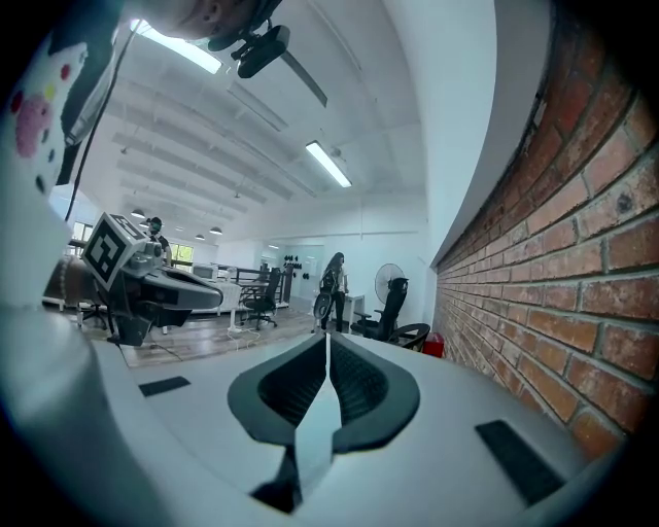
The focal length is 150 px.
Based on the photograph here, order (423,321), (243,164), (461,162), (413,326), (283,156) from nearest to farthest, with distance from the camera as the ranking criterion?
(461,162)
(413,326)
(423,321)
(283,156)
(243,164)

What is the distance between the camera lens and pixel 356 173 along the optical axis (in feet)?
10.056

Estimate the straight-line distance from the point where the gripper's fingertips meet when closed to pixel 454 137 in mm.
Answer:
794

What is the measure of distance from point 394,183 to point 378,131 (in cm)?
147.1

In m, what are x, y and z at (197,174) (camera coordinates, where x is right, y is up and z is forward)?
(-3.953, 2.483, 3.434)

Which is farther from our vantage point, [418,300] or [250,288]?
[250,288]

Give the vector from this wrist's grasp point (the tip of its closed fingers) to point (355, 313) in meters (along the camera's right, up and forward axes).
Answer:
(0.334, -0.673, 1.863)

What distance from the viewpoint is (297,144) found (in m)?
2.512

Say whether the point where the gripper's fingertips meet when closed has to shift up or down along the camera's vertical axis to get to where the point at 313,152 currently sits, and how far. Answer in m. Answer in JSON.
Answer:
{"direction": "up", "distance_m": 1.636}

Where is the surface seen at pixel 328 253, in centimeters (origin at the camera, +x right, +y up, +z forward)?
(-4.8, 11.8, 400.2)

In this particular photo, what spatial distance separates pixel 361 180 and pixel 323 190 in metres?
1.329

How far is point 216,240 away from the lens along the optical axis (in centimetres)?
560.6

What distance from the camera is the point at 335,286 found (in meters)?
2.600

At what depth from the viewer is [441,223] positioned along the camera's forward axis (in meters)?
1.130

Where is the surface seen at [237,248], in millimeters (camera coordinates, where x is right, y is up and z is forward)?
(-3472, 360, 5285)

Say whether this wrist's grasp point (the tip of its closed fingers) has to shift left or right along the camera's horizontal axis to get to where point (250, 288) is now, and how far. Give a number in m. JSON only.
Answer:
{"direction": "left", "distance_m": 1.693}

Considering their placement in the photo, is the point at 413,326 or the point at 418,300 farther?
the point at 418,300

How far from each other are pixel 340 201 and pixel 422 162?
2242 millimetres

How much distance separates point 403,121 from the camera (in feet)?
5.150

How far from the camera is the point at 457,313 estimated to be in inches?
37.30

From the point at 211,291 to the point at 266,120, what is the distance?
7.472 ft

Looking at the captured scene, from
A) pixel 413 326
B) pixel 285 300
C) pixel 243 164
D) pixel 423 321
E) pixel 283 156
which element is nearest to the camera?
pixel 413 326

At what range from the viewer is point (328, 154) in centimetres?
212.3

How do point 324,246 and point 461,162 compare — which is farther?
point 324,246

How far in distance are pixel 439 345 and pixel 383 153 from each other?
9.437ft

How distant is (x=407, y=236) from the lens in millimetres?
3032

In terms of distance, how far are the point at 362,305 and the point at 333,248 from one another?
5.175 ft
